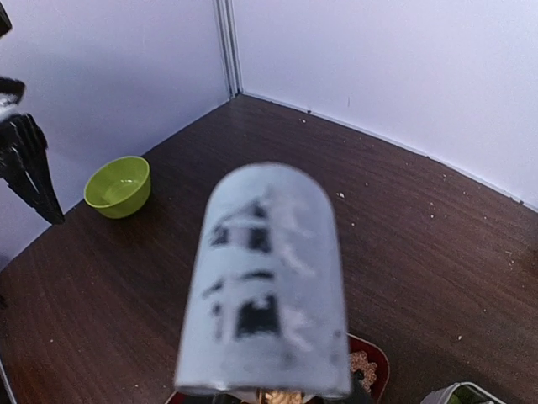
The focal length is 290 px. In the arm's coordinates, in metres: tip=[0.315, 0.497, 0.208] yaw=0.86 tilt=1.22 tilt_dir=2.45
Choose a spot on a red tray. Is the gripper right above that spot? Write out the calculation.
Red tray: at (357, 344)
Spot straight below the gripper: (277, 352)
Gap right in the picture ≈ 0.066 m
Gap up in the picture ≈ 0.052 m
Picture right, in the arm's axes = (cos(yaw), sin(yaw)) = (cos(0.86), sin(0.86)) = (0.652, 0.758)
Picture up, in the arm's axes = (-sin(yaw), cos(yaw)) = (-0.758, 0.652)
Move = gap right * picture right + gap up * picture up = 0.066 * (0.652, 0.758) + 0.052 * (-0.758, 0.652) = (0.004, 0.084) m
New position = tip + move = (0.315, 0.497) + (0.004, 0.084) = (0.319, 0.581) m
Length of the move = sqrt(0.004^2 + 0.084^2) = 0.084 m
Lined up (within 0.02 m)? 0.084 >= 0.02, so no
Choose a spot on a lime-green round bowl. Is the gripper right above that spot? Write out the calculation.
Lime-green round bowl: at (118, 189)
Spot straight below the gripper: (277, 352)
Gap right in the picture ≈ -0.268 m
Gap up in the picture ≈ 0.290 m
Picture right, in the arm's axes = (cos(yaw), sin(yaw)) = (cos(0.86), sin(0.86)) = (0.652, 0.758)
Picture up, in the arm's axes = (-sin(yaw), cos(yaw)) = (-0.758, 0.652)
Move = gap right * picture right + gap up * picture up = -0.268 * (0.652, 0.758) + 0.290 * (-0.758, 0.652) = (-0.395, -0.014) m
New position = tip + move = (0.315, 0.497) + (-0.395, -0.014) = (-0.080, 0.483) m
Length of the move = sqrt((-0.395)^2 + (-0.014)^2) = 0.395 m
Lined up (within 0.02 m)? 0.395 >= 0.02, so no
